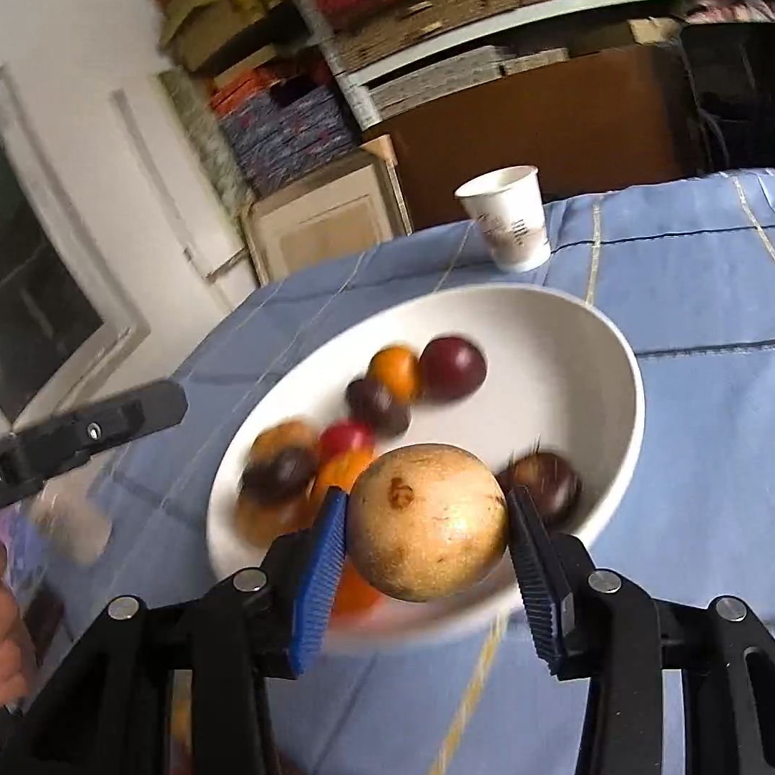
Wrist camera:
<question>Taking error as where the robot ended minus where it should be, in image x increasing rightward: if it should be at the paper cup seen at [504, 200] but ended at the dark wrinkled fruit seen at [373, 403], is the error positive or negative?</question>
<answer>Negative</answer>
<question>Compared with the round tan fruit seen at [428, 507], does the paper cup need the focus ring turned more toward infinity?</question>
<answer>Yes</answer>
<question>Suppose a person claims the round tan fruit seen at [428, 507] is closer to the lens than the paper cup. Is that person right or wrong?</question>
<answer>Right</answer>
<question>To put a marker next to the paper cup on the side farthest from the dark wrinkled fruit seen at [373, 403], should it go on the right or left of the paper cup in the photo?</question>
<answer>Right</answer>
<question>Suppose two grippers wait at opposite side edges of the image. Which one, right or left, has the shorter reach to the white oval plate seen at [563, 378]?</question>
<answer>Right</answer>
